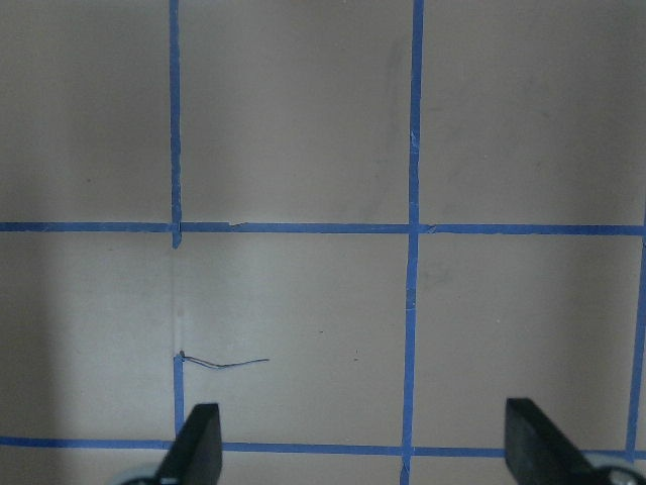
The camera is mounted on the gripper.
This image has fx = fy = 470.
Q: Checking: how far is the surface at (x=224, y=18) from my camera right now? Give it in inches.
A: 18.3 in
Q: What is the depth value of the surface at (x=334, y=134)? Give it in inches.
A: 18.6 in
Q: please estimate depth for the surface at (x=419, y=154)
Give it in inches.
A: 18.6 in
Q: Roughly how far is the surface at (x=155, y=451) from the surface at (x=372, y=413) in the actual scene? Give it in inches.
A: 9.5 in
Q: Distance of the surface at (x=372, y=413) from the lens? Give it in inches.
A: 19.7 in
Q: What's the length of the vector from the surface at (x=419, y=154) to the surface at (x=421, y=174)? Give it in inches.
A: 0.8 in
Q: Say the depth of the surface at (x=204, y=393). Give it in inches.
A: 19.8 in
